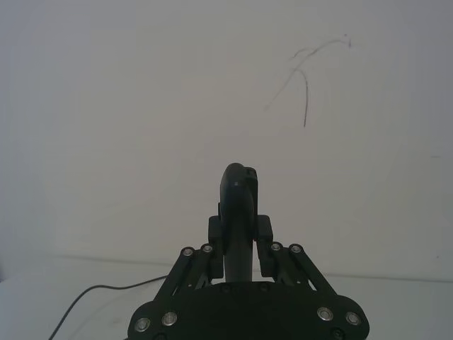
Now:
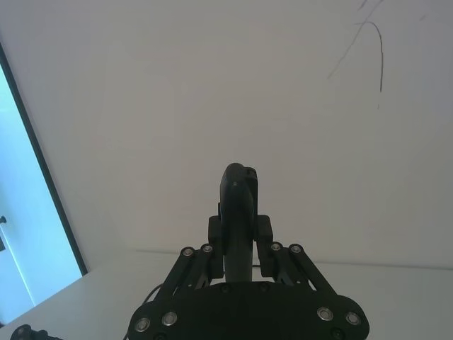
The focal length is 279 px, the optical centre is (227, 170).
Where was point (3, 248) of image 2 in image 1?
out of view
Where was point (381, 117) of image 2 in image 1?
[303, 148]
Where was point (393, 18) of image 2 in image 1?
[316, 70]
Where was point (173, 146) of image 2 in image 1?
[116, 154]
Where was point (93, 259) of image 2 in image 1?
[10, 266]
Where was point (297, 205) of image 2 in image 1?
hidden
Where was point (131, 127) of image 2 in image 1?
[73, 130]
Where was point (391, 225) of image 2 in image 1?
[306, 239]
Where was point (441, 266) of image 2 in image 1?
[341, 274]
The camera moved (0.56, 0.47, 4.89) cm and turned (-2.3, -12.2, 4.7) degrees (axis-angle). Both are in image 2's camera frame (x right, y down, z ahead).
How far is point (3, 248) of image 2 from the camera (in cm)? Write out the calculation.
In image 1: out of view, so can't triangulate
Estimated depth ≈ 141.2 cm
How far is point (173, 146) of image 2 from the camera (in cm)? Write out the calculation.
In image 1: (116, 154)
Lens distortion: small
With the camera's turn undone = (116, 154) rotated by (2.3, 12.2, -4.7) degrees = (179, 150)
Parallax in x = 179 - 173 = 6 px, too small to triangulate
Estimated depth ≈ 65.4 cm
